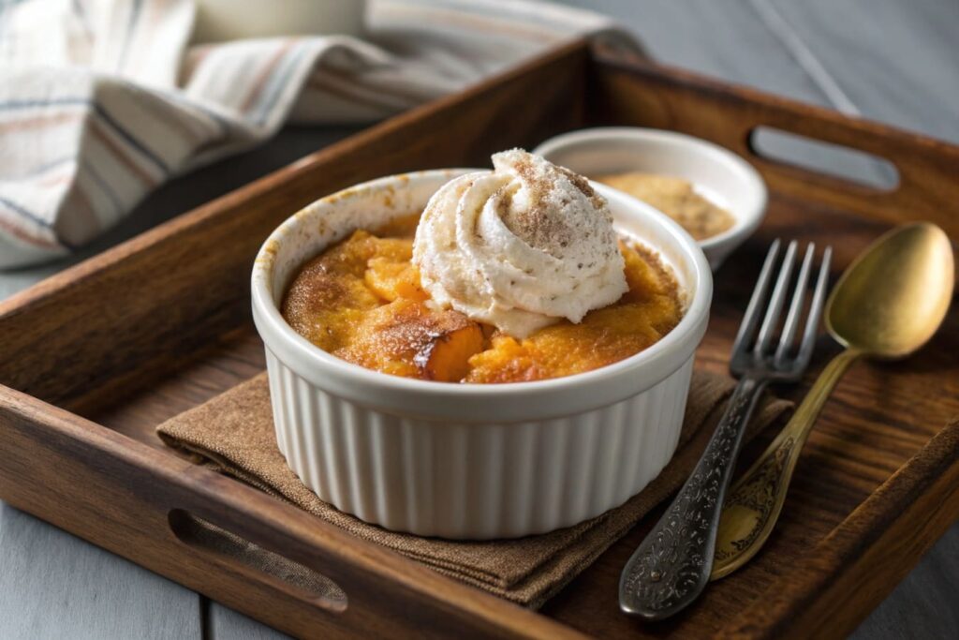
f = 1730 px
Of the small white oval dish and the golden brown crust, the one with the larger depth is the small white oval dish.
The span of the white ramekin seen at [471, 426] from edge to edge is 4 inches.
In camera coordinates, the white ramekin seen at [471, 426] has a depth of 16 inches.
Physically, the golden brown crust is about 4 inches in length.
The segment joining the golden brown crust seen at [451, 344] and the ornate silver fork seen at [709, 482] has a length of 3 inches.
